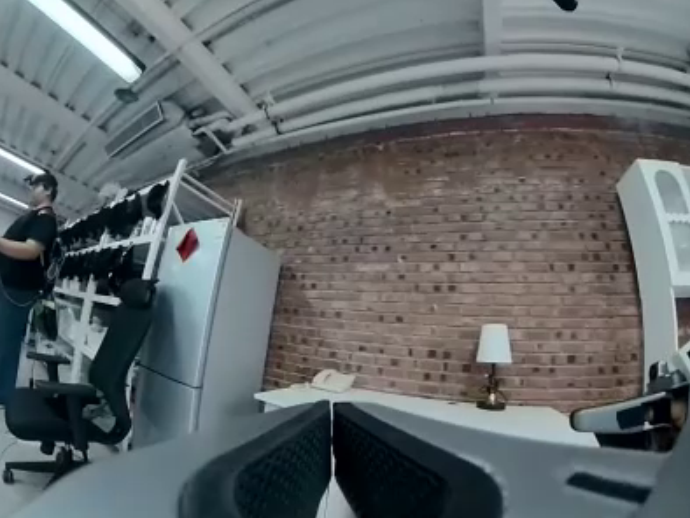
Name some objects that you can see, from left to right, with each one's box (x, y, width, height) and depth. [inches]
- white refrigerator: [133, 219, 147, 227]; 44.9 in
- beige telephone: [310, 369, 46, 25]; 50.8 in
- white table lamp: [476, 324, 35, 86]; 40.3 in

